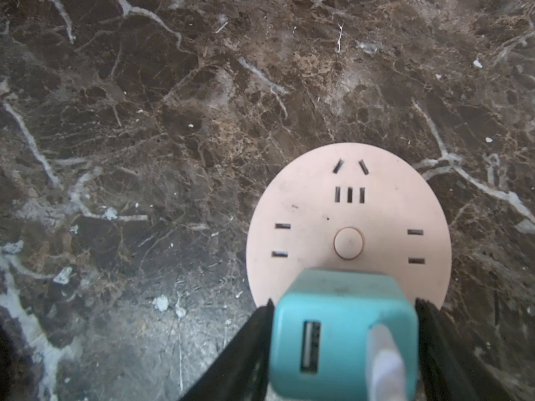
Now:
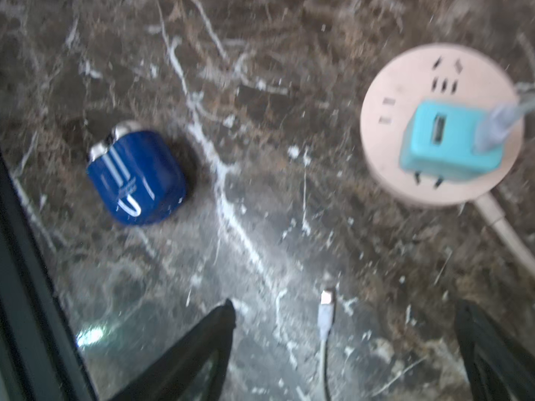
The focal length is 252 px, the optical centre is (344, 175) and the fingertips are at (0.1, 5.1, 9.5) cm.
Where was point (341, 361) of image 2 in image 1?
out of view
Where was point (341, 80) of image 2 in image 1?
[219, 189]
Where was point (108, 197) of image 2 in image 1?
out of view
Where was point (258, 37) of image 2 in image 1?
[104, 149]
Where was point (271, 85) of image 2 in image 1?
[124, 212]
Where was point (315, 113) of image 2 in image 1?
[188, 239]
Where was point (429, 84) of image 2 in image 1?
[331, 195]
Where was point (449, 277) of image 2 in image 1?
out of view
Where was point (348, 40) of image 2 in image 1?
[223, 136]
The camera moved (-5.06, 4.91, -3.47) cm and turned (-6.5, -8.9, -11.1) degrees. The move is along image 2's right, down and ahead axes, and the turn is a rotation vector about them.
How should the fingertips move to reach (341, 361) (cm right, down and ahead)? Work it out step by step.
In image 1: out of view, so can't triangulate
Depth by eye ≈ 16.9 cm
Right of the camera ≈ -0.2 cm
Down from the camera ≈ 11.7 cm
From the fingertips = (right, down, depth) - fingertips = (-0.2, 11.7, 16.9) - (0.1, 5.1, 9.5) = (-0.3, 6.6, 7.4) cm
Is that point where the fingertips would close? no
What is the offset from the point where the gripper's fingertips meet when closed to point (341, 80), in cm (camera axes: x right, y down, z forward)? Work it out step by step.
In image 1: (219, 189)
Lens distortion: small
With the camera's turn undone = (219, 189) rotated by (6.5, 8.9, 11.1) degrees = (266, 141)
Parallax in x = 266 - 341 = -75 px
Pixels from centre = 266 - 344 = -78 px
Depth = (focal length * move right - pixels from centre * move ahead) / parallax = (252 * (-5.06) - (-78) * (-3.47)) / (-75) = (-1275.12 - 270.66) / (-75) = -1545.78 / (-75) = 20.6 cm
Right of the camera ≈ -0.3 cm
Down from the camera ≈ -7.3 cm
From the fingertips = (right, down, depth) - fingertips = (-0.3, -7.3, 20.6) - (0.1, 5.1, 9.5) = (-0.4, -12.4, 11.1) cm
Is that point where the fingertips would close? no
